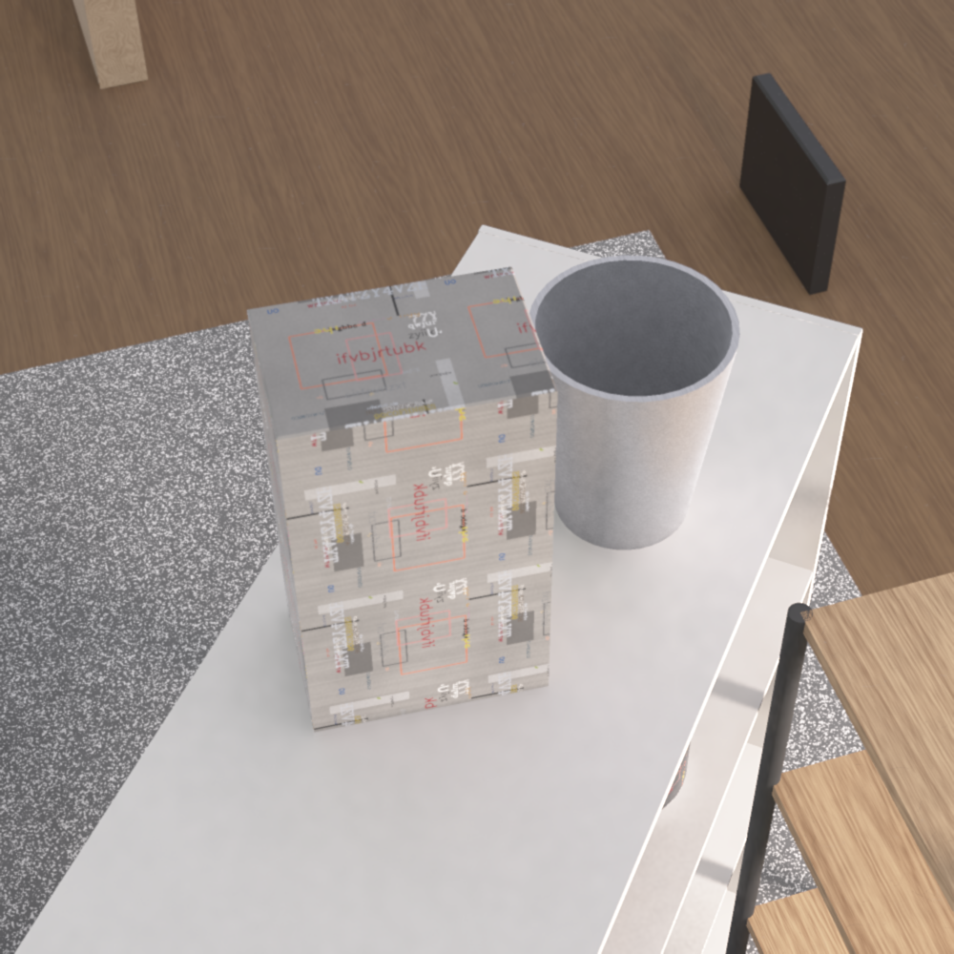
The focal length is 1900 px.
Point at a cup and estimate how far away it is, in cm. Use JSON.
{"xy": [641, 352], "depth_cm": 82.2}
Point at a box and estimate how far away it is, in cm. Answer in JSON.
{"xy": [411, 492], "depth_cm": 66.8}
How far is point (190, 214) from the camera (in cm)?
307.1
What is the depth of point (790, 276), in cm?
295.9
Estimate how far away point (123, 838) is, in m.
0.730
